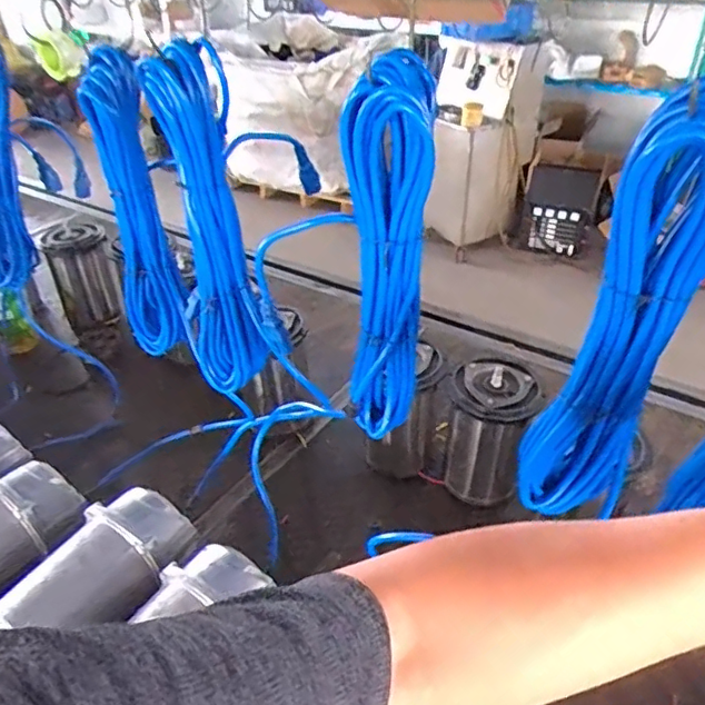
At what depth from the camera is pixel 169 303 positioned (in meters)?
0.80

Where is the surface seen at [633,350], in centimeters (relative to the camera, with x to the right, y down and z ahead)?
(20.1, -0.1, 44.7)

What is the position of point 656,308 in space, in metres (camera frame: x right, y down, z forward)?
(0.206, -0.030, 0.423)

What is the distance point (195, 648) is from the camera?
264 mm

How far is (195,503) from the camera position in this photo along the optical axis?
124.0 centimetres

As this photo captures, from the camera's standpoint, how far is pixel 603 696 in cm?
74.4

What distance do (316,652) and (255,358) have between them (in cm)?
48.7

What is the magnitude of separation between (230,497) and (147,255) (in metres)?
0.43

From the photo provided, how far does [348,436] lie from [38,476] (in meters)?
0.49

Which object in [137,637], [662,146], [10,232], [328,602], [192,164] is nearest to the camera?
[137,637]

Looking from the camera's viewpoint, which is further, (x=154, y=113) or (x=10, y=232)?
(x=10, y=232)

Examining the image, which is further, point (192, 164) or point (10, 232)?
point (10, 232)

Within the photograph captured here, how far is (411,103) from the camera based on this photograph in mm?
468

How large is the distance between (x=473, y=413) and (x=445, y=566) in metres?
0.59

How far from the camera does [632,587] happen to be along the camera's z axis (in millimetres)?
321

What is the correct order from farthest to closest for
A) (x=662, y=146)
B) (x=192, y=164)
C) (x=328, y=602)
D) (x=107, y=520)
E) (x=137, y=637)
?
(x=107, y=520) > (x=192, y=164) > (x=662, y=146) > (x=328, y=602) > (x=137, y=637)

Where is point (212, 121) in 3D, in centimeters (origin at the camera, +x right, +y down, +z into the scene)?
(-13.2, -21.8, 59.0)

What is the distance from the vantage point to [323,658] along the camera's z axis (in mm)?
288

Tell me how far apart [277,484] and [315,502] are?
2.77 inches

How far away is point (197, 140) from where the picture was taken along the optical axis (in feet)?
2.05

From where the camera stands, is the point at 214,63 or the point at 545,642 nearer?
the point at 545,642

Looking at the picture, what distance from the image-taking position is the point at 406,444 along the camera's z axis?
1.04 metres

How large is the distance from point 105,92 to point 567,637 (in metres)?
0.65
